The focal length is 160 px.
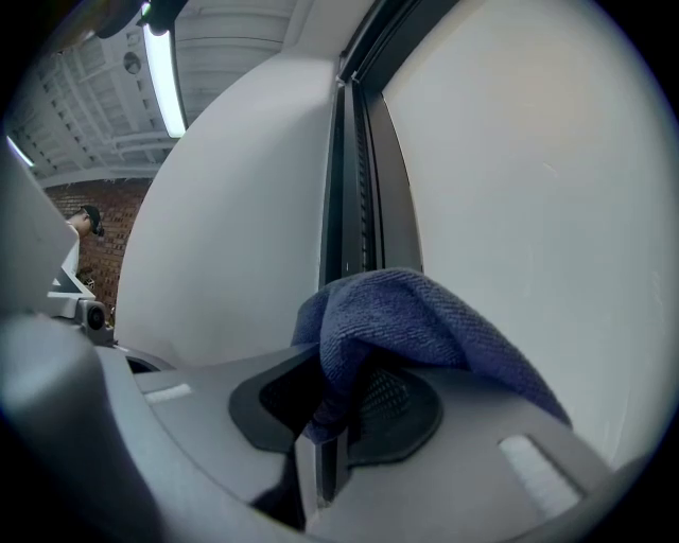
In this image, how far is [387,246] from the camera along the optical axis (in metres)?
0.158

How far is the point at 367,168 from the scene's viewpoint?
178mm

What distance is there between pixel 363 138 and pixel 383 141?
3.8 cm

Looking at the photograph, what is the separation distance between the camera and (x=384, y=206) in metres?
0.170

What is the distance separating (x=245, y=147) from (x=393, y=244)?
11.01 inches

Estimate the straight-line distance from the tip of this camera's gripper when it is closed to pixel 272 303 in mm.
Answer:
108

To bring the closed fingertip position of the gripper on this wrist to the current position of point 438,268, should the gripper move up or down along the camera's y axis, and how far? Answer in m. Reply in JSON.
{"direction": "up", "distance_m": 0.052}

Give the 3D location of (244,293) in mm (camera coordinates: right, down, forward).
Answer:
(-113, 31, 174)

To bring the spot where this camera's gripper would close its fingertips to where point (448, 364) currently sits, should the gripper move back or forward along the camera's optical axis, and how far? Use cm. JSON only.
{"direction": "back", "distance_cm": 4.6}

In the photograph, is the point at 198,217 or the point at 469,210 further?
the point at 198,217

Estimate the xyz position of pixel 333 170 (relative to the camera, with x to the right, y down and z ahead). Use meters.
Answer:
(-0.009, -0.149, 0.223)

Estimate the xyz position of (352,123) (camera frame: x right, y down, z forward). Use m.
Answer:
(0.021, -0.225, 0.200)

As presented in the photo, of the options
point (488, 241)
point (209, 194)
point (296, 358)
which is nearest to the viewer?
point (296, 358)

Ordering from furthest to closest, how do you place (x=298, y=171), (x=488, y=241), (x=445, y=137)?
(x=298, y=171)
(x=445, y=137)
(x=488, y=241)

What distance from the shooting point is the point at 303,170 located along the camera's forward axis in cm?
24.2

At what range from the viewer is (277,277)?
0.194m

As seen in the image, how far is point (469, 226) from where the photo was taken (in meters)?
0.124

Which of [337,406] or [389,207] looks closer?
[337,406]

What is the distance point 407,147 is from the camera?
0.673 ft

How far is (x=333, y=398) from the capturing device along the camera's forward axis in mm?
83

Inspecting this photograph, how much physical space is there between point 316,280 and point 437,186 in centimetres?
19.1

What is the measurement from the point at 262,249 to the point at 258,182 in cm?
10.6

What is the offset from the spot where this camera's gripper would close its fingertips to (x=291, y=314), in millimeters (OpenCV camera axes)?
(-53, 5, 84)

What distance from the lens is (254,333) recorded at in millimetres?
169

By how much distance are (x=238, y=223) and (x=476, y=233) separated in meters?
0.267

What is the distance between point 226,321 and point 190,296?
0.054 m
